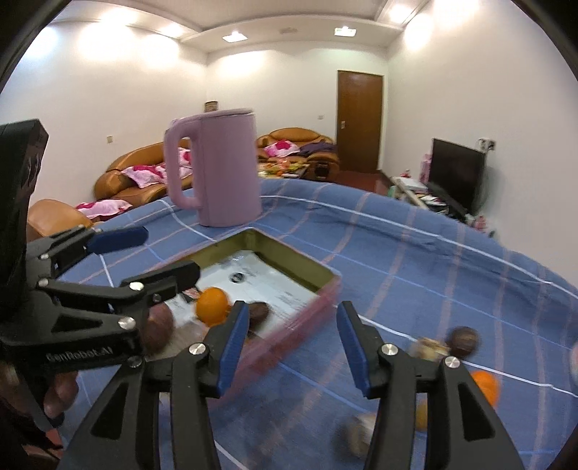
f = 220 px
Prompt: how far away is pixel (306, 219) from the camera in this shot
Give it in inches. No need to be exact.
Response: About 16 inches from the camera.

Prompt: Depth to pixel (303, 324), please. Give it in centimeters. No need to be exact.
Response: Its depth is about 18 centimeters.

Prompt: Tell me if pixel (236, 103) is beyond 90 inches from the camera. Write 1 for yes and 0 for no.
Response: 1

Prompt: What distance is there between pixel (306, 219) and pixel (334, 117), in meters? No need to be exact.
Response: The distance is about 4.09 meters.

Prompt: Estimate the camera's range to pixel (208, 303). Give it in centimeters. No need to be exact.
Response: It's about 20 centimeters away.

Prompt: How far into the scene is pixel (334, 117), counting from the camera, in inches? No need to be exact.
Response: That's 142 inches.

